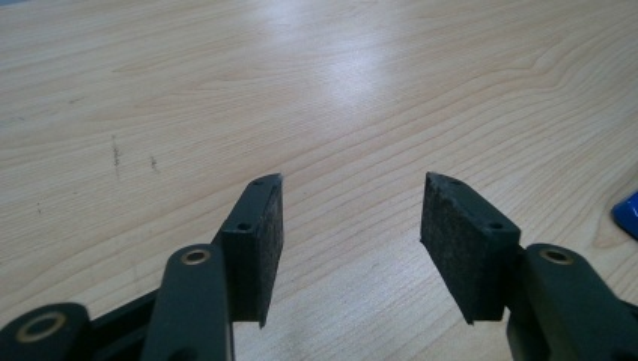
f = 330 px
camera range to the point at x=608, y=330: 4.9 centimetres
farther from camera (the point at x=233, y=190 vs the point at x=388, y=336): The point at x=233, y=190
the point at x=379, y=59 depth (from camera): 26.9 centimetres
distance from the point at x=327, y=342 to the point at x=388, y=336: 2.7 centimetres
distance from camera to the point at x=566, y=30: 29.5 centimetres
